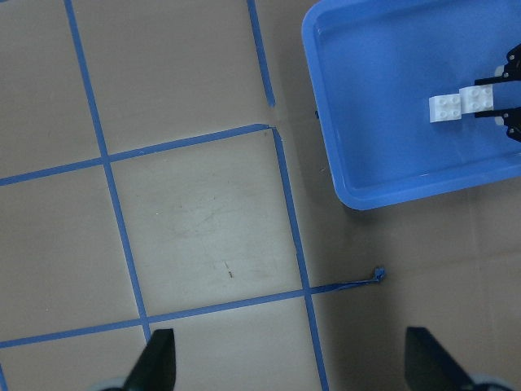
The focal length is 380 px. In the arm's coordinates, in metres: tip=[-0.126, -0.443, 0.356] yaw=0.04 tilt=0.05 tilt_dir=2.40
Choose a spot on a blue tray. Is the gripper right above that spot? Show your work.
Blue tray: pixel (380, 56)
Going straight down, the gripper lands at: (283, 218)
Offset right in the image: about 0.130 m
Offset up in the image: about 0.212 m
Image right, in the arm's axes = (cos(yaw), sin(yaw)) = (cos(0.04), sin(0.04)) = (0.999, 0.040)
Image up, in the arm's axes = (-sin(yaw), cos(yaw)) = (-0.040, 0.999)
Move = offset right * image right + offset up * image up = 0.130 * (0.999, 0.040) + 0.212 * (-0.040, 0.999) = (0.121, 0.217) m
Goal = tip + move = (-0.126, -0.443) + (0.121, 0.217) = (-0.005, -0.226) m
Length of the move = sqrt(0.121^2 + 0.217^2) = 0.248 m
Lined up (within 0.02 m)? 0.248 >= 0.02, so no
